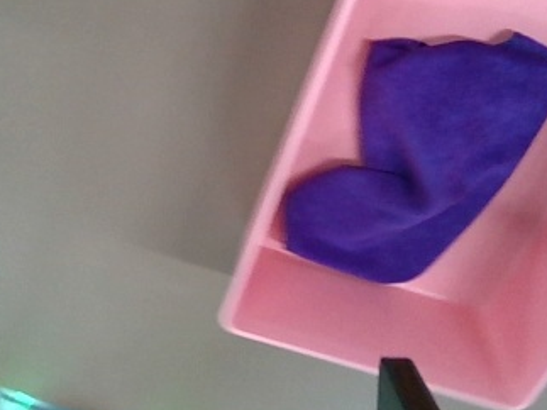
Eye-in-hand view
The distance between the lens and the cloth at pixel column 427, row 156 is 46.8 centimetres.
With respect to the gripper tips, the lateral displacement of the cloth is 15.0 centimetres right.
The gripper's vertical error to the cloth, expressed in its own frame, is 0.7 centimetres up.
